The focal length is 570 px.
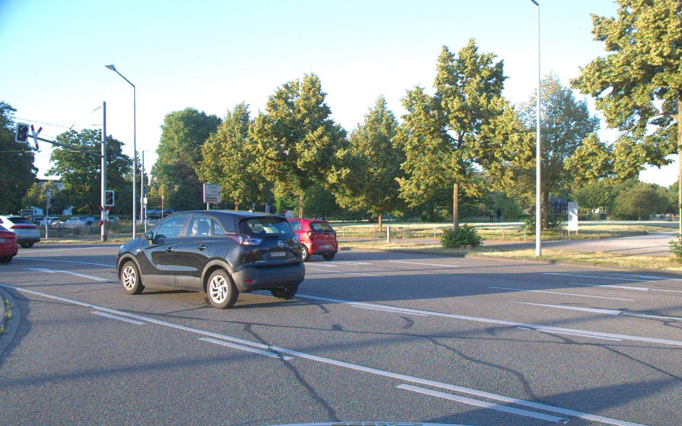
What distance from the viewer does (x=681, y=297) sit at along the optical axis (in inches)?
457

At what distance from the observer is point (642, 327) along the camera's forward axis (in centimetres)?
832

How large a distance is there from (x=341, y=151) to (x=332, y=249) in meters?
12.3

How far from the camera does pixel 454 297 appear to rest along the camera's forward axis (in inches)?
441

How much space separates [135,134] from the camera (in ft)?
121

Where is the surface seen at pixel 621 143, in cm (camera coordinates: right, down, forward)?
(982, -223, 2053)

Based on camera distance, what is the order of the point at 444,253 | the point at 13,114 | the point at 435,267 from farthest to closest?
the point at 13,114 → the point at 444,253 → the point at 435,267

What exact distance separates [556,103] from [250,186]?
77.1 feet

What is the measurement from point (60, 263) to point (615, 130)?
1990 cm

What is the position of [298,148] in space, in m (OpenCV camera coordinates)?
(-2.67, -3.19, 31.61)

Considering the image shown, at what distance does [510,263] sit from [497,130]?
7213mm

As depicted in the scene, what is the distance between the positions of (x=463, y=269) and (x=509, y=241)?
47.5 ft

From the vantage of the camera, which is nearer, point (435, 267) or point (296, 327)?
point (296, 327)

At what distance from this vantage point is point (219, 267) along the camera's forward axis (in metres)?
9.42

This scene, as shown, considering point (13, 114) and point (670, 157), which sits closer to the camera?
point (670, 157)

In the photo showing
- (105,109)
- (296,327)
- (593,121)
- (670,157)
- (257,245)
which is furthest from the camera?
(105,109)

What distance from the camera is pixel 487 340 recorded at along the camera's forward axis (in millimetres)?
7144

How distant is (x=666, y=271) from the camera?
57.7 feet

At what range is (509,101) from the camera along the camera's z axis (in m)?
25.1

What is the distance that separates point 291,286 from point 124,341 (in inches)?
116

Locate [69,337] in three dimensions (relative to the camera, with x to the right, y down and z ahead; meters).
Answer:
(-3.43, 1.51, 7.10)

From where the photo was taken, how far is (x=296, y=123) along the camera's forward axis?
3378 cm

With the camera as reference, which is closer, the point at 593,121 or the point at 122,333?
the point at 122,333
